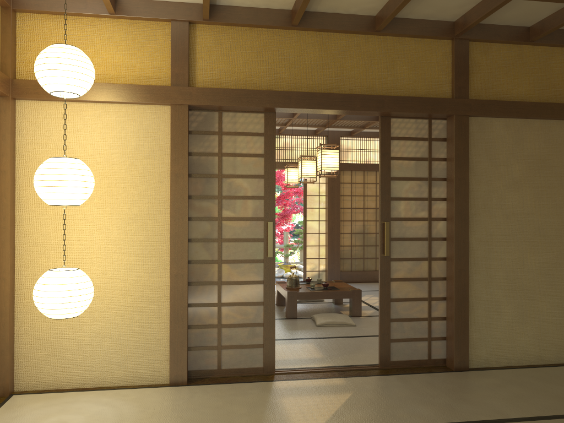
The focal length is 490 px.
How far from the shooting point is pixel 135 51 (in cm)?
388

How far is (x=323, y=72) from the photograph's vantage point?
4128 millimetres

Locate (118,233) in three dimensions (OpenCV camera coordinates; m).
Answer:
(-1.29, 0.17, 3.86)

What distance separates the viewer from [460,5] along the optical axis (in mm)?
3918

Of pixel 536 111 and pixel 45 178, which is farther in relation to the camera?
pixel 536 111

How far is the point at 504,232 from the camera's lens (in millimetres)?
4388

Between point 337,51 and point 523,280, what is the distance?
8.64 feet

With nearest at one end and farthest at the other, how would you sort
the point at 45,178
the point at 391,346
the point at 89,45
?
the point at 45,178 < the point at 89,45 < the point at 391,346

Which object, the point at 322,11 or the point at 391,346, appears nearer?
the point at 322,11

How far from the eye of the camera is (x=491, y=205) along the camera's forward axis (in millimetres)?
4369

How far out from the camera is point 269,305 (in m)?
4.16

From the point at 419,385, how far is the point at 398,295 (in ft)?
2.63

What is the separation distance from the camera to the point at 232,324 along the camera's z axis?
162 inches

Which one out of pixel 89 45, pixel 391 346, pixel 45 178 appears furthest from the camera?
pixel 391 346

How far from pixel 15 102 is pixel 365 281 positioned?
738 cm

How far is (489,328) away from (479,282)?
0.42 meters

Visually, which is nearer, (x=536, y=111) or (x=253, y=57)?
(x=253, y=57)

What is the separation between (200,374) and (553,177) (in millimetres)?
3601

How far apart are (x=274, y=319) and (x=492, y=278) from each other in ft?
6.53

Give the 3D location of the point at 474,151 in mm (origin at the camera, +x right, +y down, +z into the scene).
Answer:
(1713, -537, 4347)

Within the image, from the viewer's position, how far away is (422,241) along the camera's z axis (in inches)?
173

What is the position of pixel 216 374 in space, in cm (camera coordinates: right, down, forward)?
(-55, 136, 409)

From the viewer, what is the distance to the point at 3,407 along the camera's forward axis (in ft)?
11.1
